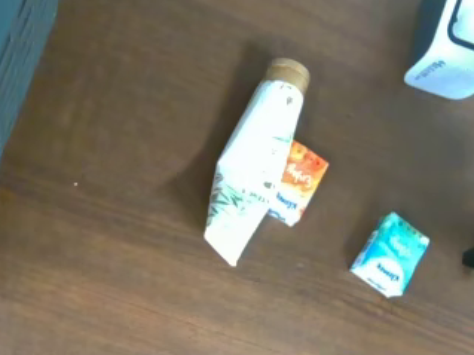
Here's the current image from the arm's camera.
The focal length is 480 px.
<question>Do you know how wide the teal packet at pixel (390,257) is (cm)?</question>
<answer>about 5 cm</answer>
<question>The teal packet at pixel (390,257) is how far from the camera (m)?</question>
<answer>about 0.50 m</answer>
